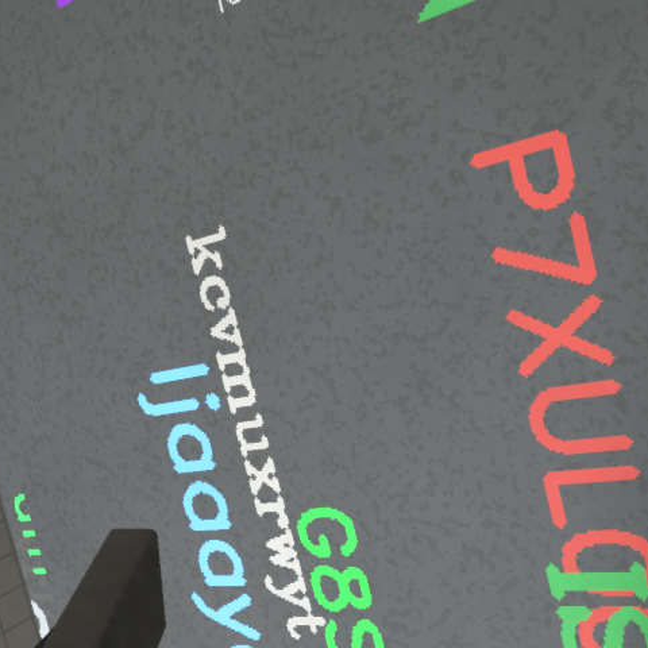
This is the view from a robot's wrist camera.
wrist-cam gripper alignment to the spot at pixel [342, 612] - 23mm to the left, 94mm down
end-effector offset to the spot at pixel [581, 631] - 43mm to the right, 75mm down, 83mm forward
the spot at pixel [342, 612] depth - 252mm
